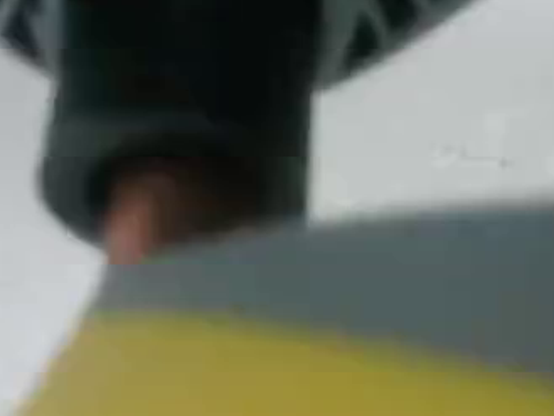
**Question:** Find the depth of point (226,46).
**Answer:** 5.8 cm.

**Question:** Where in the image can you see a black sleeve? Write 'skip' for anything that's not in the picture.
**Answer:** (177,127)

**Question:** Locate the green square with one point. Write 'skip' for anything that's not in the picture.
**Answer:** skip

